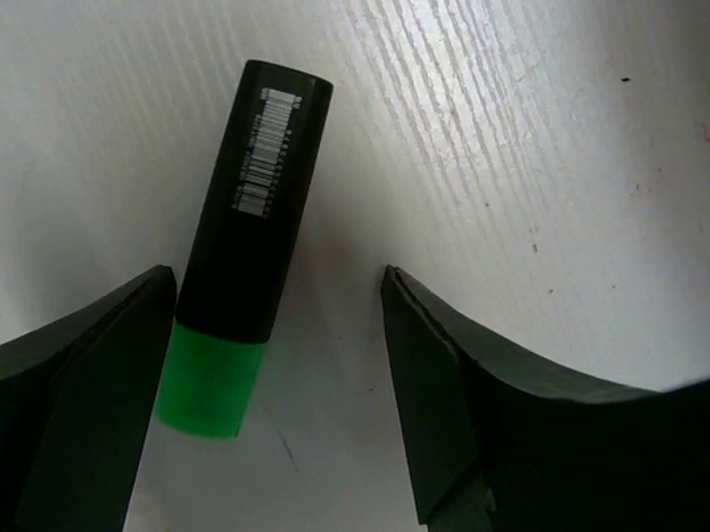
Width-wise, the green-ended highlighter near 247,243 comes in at 26 millimetres.
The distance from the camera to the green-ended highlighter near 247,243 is 136 millimetres.
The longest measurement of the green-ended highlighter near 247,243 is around 103 millimetres.
